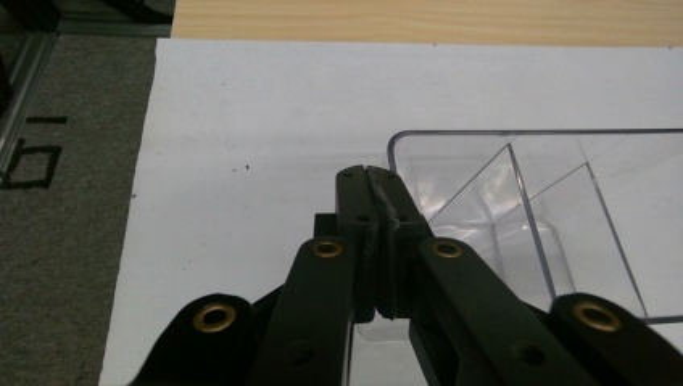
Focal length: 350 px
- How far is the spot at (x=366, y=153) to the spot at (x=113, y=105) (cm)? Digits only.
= 111.0
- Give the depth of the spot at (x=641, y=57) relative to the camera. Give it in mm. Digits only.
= 276
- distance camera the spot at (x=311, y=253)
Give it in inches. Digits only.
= 2.9
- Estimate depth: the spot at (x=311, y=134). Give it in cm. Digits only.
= 22.4
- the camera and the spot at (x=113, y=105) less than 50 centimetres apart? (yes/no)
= No
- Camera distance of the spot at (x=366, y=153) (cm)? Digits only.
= 22.3
